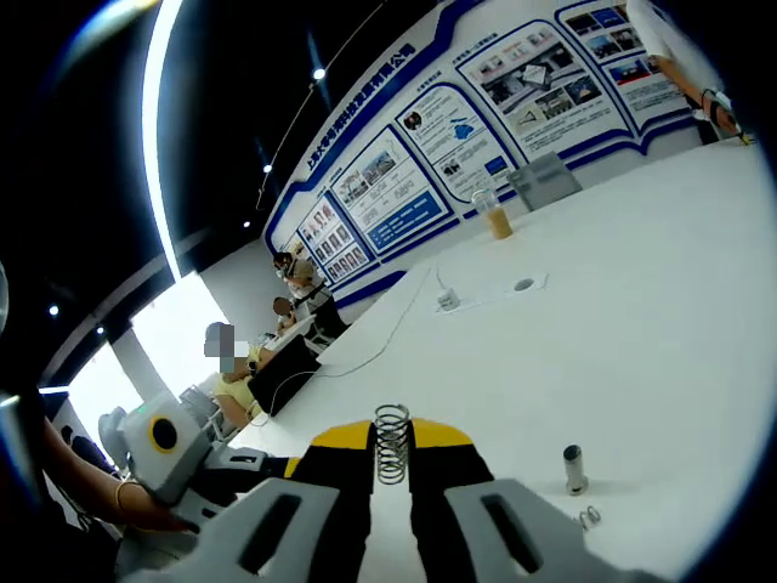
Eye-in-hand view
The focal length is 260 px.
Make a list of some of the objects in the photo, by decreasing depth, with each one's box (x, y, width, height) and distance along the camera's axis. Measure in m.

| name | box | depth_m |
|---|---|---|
| gray chair | [306, 322, 29, 25] | 2.404 |
| gray chair | [180, 386, 56, 55] | 1.703 |
| gray chair | [507, 152, 76, 59] | 1.308 |
| black laptop | [248, 335, 73, 82] | 0.627 |
| white power plug | [437, 288, 23, 23] | 0.527 |
| metal cylinder | [563, 445, 26, 51] | 0.104 |

